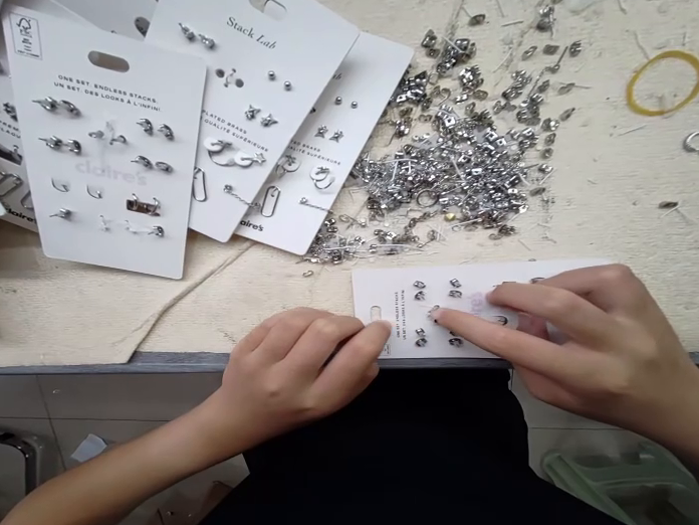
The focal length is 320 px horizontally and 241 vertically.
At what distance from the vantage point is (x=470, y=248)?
180mm

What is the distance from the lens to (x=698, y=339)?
0.184 meters

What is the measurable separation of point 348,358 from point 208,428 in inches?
4.58

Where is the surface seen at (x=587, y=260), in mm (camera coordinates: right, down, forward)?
(126, 0, 179)

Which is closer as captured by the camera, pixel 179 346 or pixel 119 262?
pixel 119 262

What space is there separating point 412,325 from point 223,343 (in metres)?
0.116

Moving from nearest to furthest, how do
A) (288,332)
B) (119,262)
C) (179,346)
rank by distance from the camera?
(288,332) → (119,262) → (179,346)

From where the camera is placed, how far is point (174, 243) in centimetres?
16.5

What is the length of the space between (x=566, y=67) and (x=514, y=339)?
168mm

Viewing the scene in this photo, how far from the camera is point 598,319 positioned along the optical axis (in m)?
0.129

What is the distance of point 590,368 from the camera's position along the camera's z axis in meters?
0.129

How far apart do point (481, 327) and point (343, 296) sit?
75 mm

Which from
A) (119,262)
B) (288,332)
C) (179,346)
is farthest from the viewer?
(179,346)

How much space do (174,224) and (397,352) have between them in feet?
0.508

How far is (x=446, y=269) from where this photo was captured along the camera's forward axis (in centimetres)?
18.0

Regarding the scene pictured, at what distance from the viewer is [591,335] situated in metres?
0.129

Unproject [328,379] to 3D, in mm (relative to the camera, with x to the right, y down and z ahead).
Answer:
(-10, 72, 139)

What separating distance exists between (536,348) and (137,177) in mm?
205

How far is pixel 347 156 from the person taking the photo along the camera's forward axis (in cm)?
16.2

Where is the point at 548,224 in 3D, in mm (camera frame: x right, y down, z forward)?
(103, -25, 178)

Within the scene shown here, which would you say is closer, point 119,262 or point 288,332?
point 288,332

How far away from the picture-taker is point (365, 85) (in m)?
0.158
